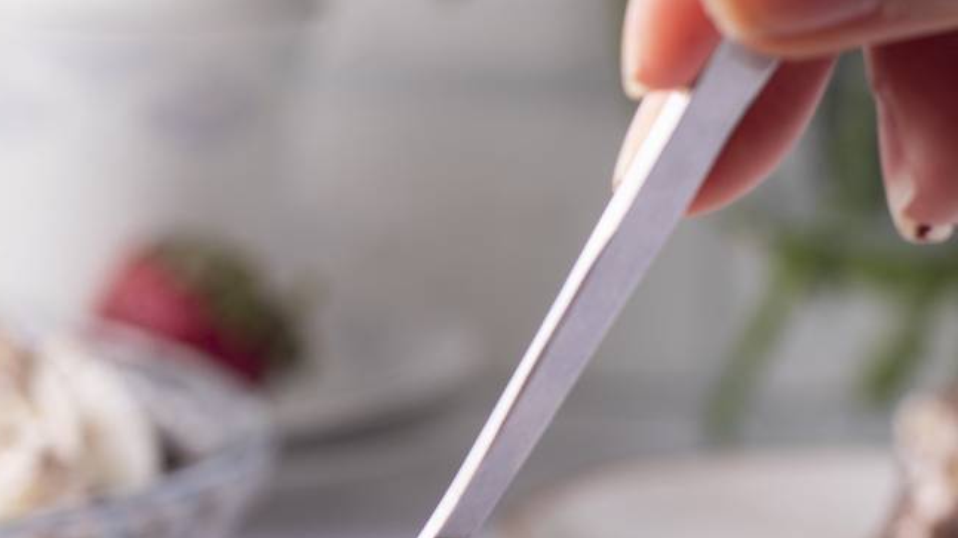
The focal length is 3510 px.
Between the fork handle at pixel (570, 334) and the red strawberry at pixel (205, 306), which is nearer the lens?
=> the fork handle
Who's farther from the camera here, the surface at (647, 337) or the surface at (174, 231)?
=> the surface at (647, 337)
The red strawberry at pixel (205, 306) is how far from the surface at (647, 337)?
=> 9.5 in
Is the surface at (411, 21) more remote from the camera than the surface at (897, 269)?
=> yes
